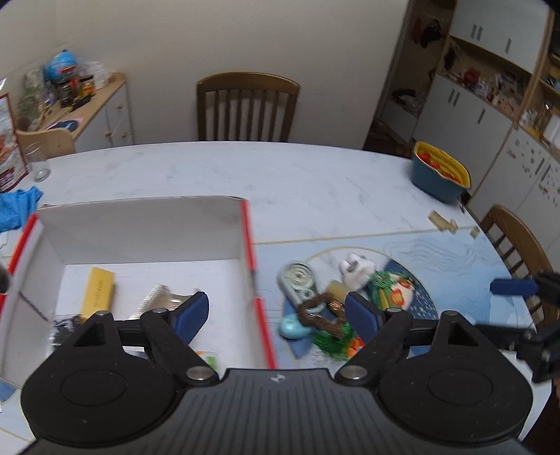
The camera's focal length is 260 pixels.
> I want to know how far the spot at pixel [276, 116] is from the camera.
113.4cm.
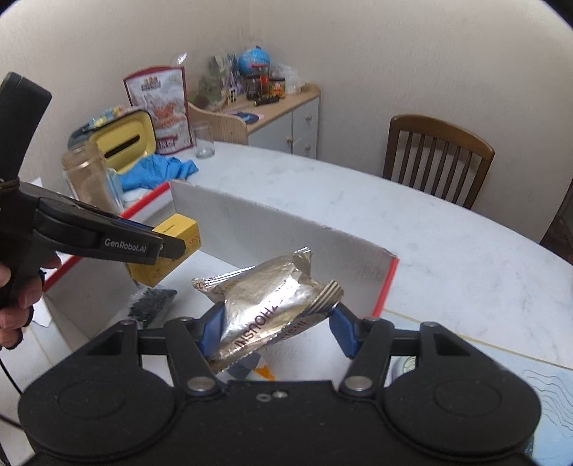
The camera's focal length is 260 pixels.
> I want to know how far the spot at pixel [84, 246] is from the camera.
10.7cm.
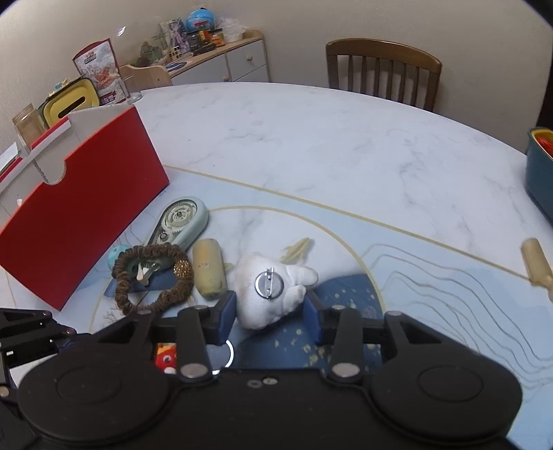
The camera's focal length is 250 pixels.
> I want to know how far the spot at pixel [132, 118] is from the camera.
21.2cm.
